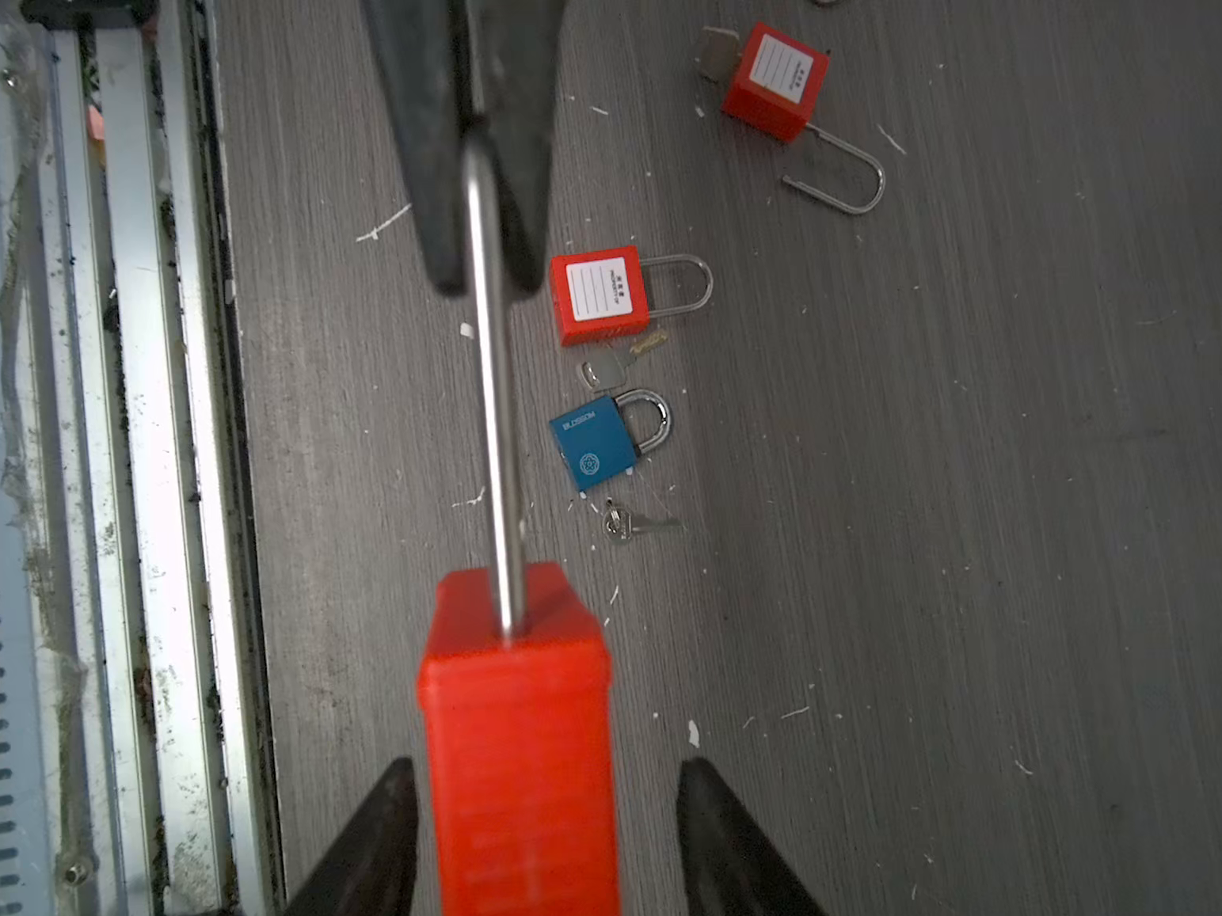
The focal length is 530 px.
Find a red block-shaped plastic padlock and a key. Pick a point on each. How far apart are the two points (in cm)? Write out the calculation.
Red block-shaped plastic padlock: pixel (779, 77), depth ≈ 28.7 cm
Key: pixel (605, 370), depth ≈ 28.7 cm
Offset in the image plane ≈ 17.6 cm
Depth offset = 28.7 − 28.7 = 0.0 cm
Straight-line distance = √(offset in the image plane² + depth offset²) = √(17.6² + 0.0²) = 17.6 cm
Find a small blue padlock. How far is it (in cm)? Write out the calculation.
Pixel: (599, 450)
Opposite edges: (599, 398), (632, 465)
Size in the image = √((632 − 599)² + (465 − 398)²) = 75 px
Physical size ≈ 3.6 cm
Depth = focal length × physical size ÷ size in the image = 530 × 3.6 ÷ 75 = 25.4 cm
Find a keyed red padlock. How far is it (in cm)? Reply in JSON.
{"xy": [599, 298], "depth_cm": 27.0}
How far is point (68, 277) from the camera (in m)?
0.262
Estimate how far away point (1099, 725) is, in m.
0.303
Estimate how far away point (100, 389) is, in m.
0.261
